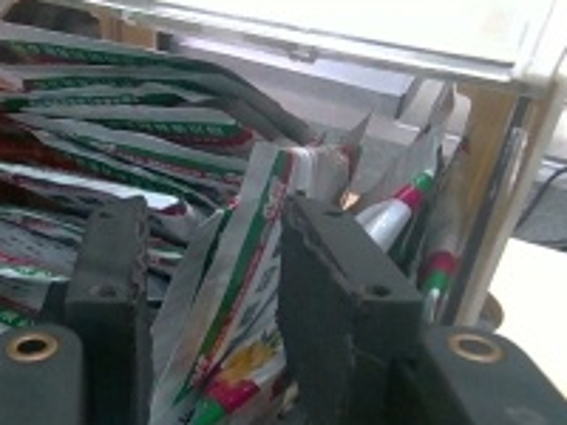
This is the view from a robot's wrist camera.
From where the picture was taken, the spot at pixel <472, 55> is about one hundred twenty-five millimetres away.
From where the picture was taken, the spot at pixel <517, 151> is about one hundred twenty-three millimetres away.
From where the picture was taken, the spot at pixel <233, 236> is about one hundred fourteen millimetres away.
From where the picture was taken, the spot at pixel <534, 143> is about one hundred twenty-two millimetres away.
From where the picture was taken, the spot at pixel <208, 415> is about one hundred fourteen millimetres away.
From where the picture was taken, the spot at pixel <463, 344> is about seventy-eight millimetres away.
The estimated depth of the spot at pixel <534, 120> from the camera is one hundred twenty-one millimetres.
